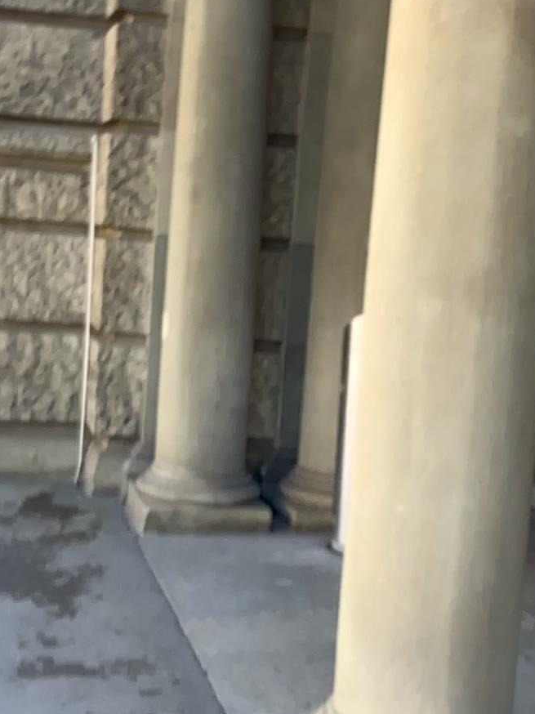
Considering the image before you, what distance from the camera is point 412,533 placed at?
2894 millimetres

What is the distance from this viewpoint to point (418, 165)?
2.84m

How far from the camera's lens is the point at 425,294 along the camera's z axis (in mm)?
2845

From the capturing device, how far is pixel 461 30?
9.18 ft

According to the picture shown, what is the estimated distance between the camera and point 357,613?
9.93ft

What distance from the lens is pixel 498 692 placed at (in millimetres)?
3069

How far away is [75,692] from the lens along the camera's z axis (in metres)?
3.82

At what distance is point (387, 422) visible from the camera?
9.59 ft

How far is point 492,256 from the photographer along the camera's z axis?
9.37 ft
